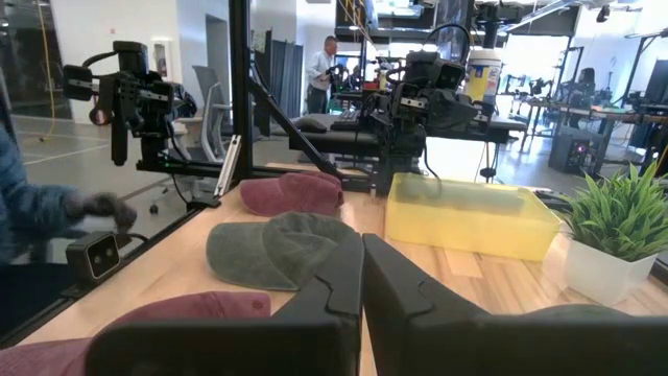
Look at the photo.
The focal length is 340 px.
For the gripper to line up with the grey hat, what vertical move in the gripper's own frame is needed? Answer in metres.
down: 0.168
For the gripper to line up with the maroon cloth seen at (54, 358), what vertical move in the gripper's own frame is needed? Answer in metres.
down: 0.151
Determine the axial distance between the fingertips and the grey hat. Answer in metres. Just the number.
0.267
Relative to the gripper, how far over to the left or right is the grey hat? Answer in metres.
left: 0.092
how far till the fingertips are even with the maroon cloth seen at (54, 358)
Answer in metres. Just the number.
0.095
Horizontal alignment with the maroon cloth seen at (54, 358) requires moving which way, left or right?
left
